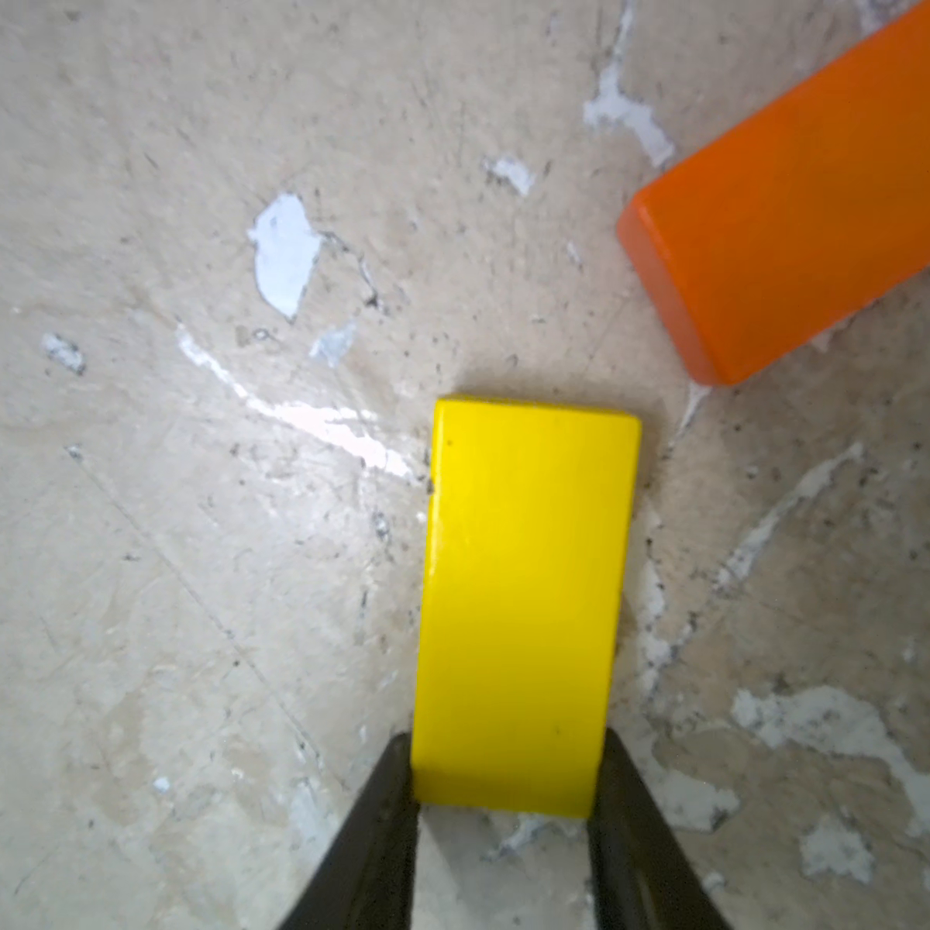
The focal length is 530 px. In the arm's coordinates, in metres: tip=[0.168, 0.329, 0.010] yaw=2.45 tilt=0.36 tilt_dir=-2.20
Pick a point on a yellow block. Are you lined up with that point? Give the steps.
Yellow block: pixel (529, 594)
Where the gripper would land: (499, 761)
Offset right in the picture: about 0.005 m
Offset up in the picture: about 0.033 m
Picture right, in the arm's axes = (cos(yaw), sin(yaw)) = (cos(2.45), sin(2.45)) = (-0.770, 0.638)
Picture up, in the arm's axes = (-sin(yaw), cos(yaw)) = (-0.638, -0.770)
Move = offset right * picture right + offset up * picture up = 0.005 * (-0.770, 0.638) + 0.033 * (-0.638, -0.770) = (-0.025, -0.022) m
New position = tip + move = (0.168, 0.329) + (-0.025, -0.022) = (0.143, 0.307) m
Distance to move = sqrt((-0.025)^2 + (-0.022)^2) = 0.033 m
Lined up (within 0.02 m)? 0.033 >= 0.02, so no
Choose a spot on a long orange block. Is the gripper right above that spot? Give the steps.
Long orange block: pixel (886, 176)
Where the gripper would land: (499, 761)
Offset right in the picture: about 0.051 m
Offset up in the picture: about 0.089 m
Picture right, in the arm's axes = (cos(yaw), sin(yaw)) = (cos(2.45), sin(2.45)) = (-0.770, 0.638)
Picture up, in the arm's axes = (-sin(yaw), cos(yaw)) = (-0.638, -0.770)
Move = offset right * picture right + offset up * picture up = 0.051 * (-0.770, 0.638) + 0.089 * (-0.638, -0.770) = (-0.096, -0.036) m
New position = tip + move = (0.168, 0.329) + (-0.096, -0.036) = (0.072, 0.293) m
Distance to move = sqrt((-0.096)^2 + (-0.036)^2) = 0.103 m
Lined up (within 0.02 m)? 0.103 >= 0.02, so no
